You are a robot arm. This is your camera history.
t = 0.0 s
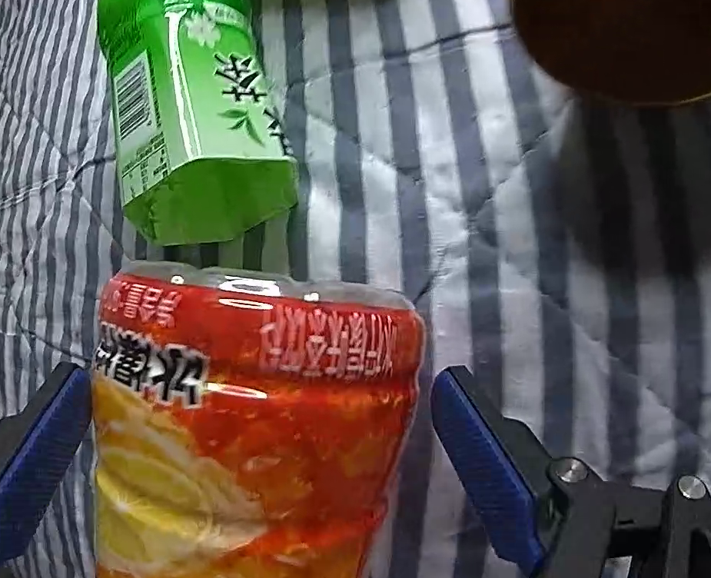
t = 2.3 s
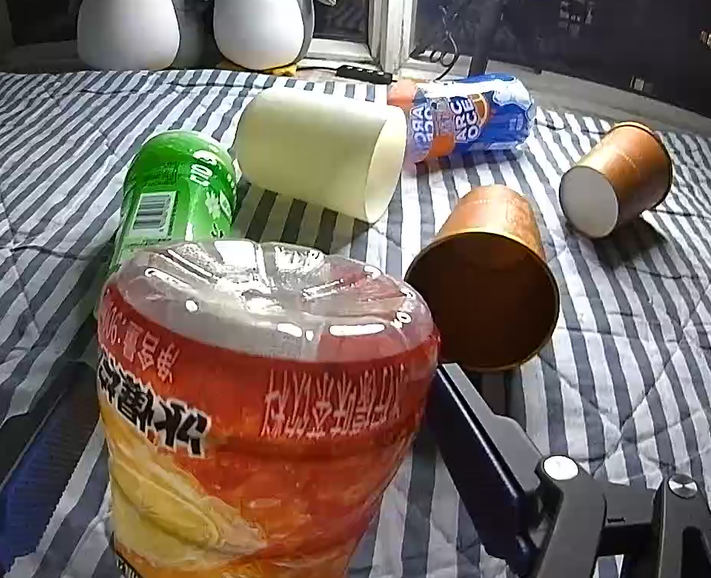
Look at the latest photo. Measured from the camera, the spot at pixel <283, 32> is fifty centimetres away.
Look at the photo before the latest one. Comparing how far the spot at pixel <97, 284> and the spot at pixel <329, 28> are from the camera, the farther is the spot at pixel <97, 284>.
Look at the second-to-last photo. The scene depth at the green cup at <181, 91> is thirteen centimetres.
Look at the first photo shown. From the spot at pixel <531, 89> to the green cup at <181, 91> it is eleven centimetres.
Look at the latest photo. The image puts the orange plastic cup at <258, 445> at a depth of eight centimetres.
